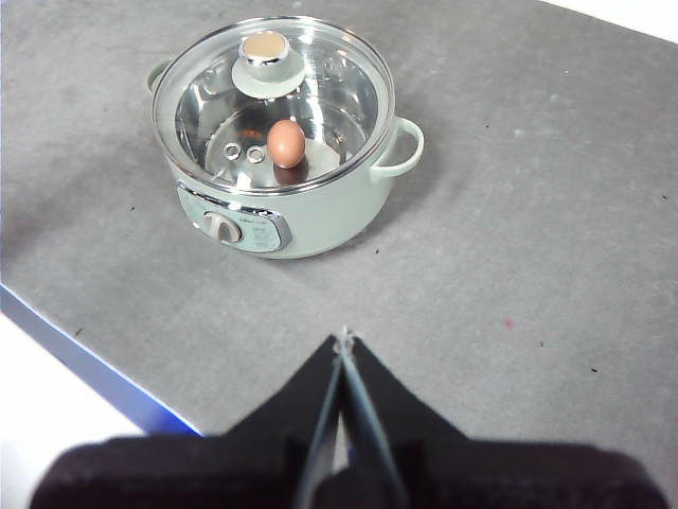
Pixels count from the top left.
The spot at pixel (492, 398) and the pot at (319, 217) are 9.4 inches apart.
The egg at (287, 143) and the lid at (329, 89) are 3.3 inches apart.
The spot at pixel (174, 143) and the spot at pixel (397, 406) are 17.2 inches apart.
The spot at pixel (167, 16) and the spot at pixel (521, 387) are 28.6 inches apart.
The spot at pixel (267, 106) and the spot at pixel (360, 189) are 6.9 inches apart.
Relative to the camera, the lid at (329, 89) sits at a depth of 20.8 inches.
Relative to the camera, the spot at pixel (167, 16) sits at a depth of 29.4 inches.
In the comparison between the spot at pixel (397, 406) and the egg at (287, 143), the closer to the camera is the spot at pixel (397, 406).
